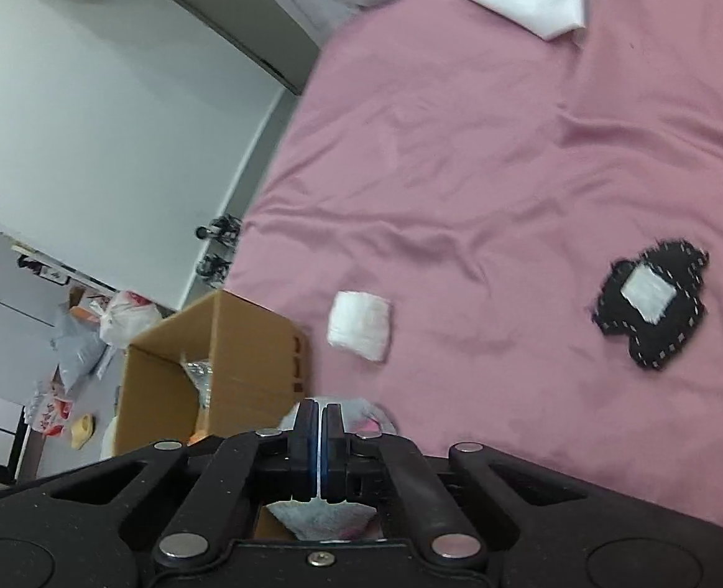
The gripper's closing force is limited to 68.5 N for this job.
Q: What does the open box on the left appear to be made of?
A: It appears to be made of brown cardboard.
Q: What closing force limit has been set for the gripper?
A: The closing force limit is 68.5 N.
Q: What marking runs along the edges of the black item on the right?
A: Pale dashes resembling stitches run along its edges.
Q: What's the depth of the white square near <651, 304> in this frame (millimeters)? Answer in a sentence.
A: The estimated depth of the white square near <651, 304> from the camera is 193 mm.
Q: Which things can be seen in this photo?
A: Gripper, pink cloth, open box, white pad, black patch, fluffy grey item, bags
